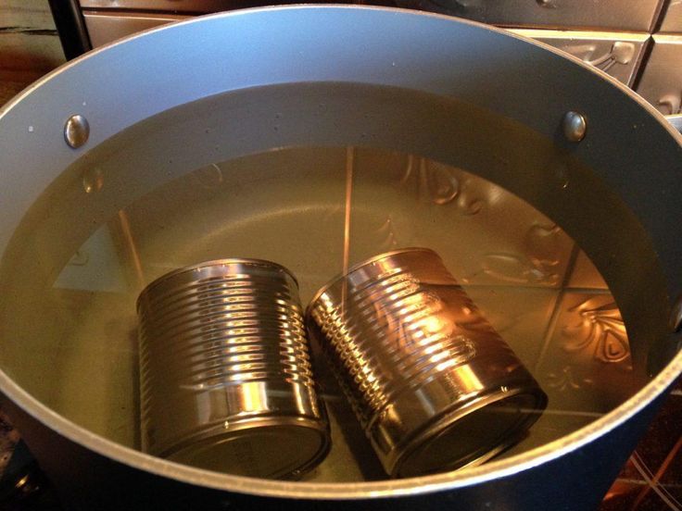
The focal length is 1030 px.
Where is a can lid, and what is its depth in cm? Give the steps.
Position in the image: (260, 449)
Endpoints: (164, 456), (329, 443)
Span in pixels = sqrt((329 - 164)^2 + (456 - 443)^2) = 166 px
Physical span ≈ 6.8 cm
Depth = focal length * physical span / span in pixels = 1030 * 6.8 / 166 = 42.2 cm
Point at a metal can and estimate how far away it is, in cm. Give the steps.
Position in the image: (423, 365)
Endpoints: (345, 274), (497, 452)
Span in pixels = sqrt((497 - 345)^2 + (452 - 274)^2) = 234 px
Physical span ≈ 9.9 cm
Depth = focal length * physical span / span in pixels = 1030 * 9.9 / 234 = 43.6 cm
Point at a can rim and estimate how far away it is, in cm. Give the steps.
Position in the image: (254, 428)
Endpoints: (152, 454), (330, 435)
Span in pixels = sqrt((330 - 152)^2 + (454 - 435)^2) = 179 px
Physical span ≈ 7.2 cm
Depth = focal length * physical span / span in pixels = 1030 * 7.2 / 179 = 41.4 cm
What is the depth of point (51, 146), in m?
0.522
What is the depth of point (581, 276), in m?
0.536
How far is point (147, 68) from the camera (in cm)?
55.2
